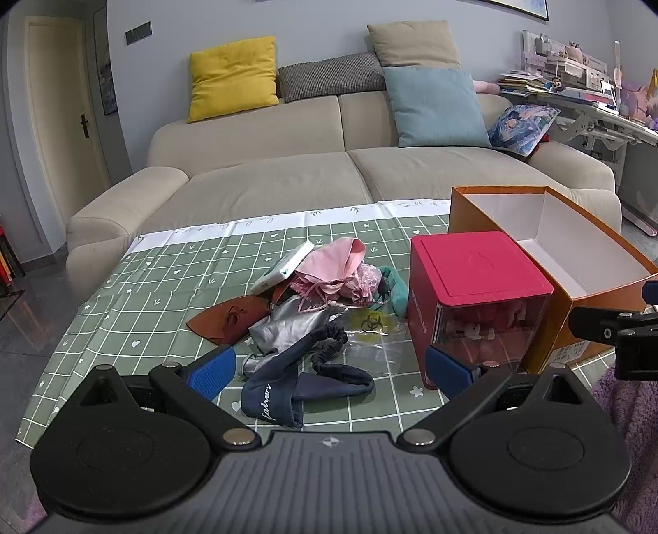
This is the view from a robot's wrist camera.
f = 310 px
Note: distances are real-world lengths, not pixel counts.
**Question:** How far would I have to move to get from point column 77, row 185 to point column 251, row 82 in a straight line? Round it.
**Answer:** The segment joining point column 77, row 185 and point column 251, row 82 has a length of 80 inches.

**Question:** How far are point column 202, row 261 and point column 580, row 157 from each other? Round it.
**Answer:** The actual distance between point column 202, row 261 and point column 580, row 157 is close to 52 inches.

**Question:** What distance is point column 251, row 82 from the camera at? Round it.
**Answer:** Point column 251, row 82 is at a depth of 46 inches.

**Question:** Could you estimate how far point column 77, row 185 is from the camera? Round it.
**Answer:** From the viewpoint of this photo, point column 77, row 185 is 76 inches away.

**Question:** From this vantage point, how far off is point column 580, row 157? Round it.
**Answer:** Point column 580, row 157 is at a depth of 33 inches.

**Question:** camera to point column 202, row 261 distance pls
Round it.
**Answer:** In this image, the depth of point column 202, row 261 is roughly 22 inches.

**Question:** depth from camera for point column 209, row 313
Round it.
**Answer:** The camera's distance to point column 209, row 313 comes out to 16 inches.

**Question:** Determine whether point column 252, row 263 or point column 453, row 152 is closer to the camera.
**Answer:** In the comparison between point column 252, row 263 and point column 453, row 152, the closer to the camera is point column 252, row 263.

